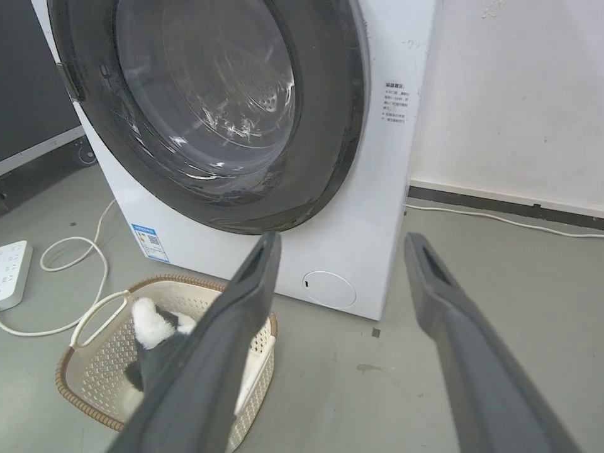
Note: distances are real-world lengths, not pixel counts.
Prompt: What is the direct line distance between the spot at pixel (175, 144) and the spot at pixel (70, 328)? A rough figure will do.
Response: about 480 mm

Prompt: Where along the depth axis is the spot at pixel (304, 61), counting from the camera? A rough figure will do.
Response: about 348 mm

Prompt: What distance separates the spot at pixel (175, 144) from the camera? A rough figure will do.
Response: about 563 mm

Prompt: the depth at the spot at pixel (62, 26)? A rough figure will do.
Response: about 454 mm

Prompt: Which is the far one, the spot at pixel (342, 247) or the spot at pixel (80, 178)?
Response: the spot at pixel (80, 178)

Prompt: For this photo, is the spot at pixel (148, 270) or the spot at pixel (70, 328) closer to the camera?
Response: the spot at pixel (70, 328)

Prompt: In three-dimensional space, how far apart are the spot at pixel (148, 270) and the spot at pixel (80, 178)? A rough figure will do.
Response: about 696 mm

